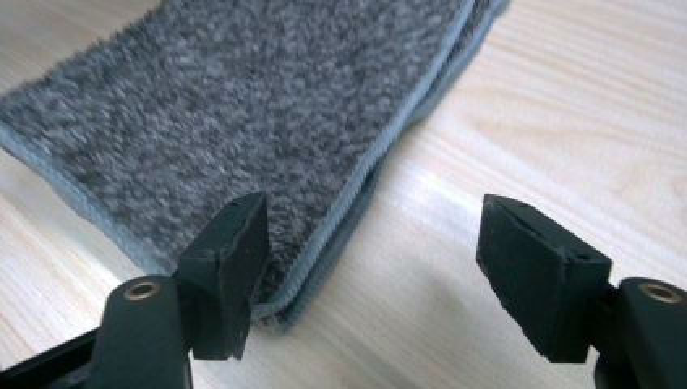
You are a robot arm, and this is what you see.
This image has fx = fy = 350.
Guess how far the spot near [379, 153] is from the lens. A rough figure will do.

approximately 14 cm

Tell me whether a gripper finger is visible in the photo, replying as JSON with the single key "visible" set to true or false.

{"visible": true}

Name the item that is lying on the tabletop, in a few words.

a folded dark grey cloth

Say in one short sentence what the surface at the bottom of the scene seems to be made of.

It seems to be made of light wood or a wood-look laminate.

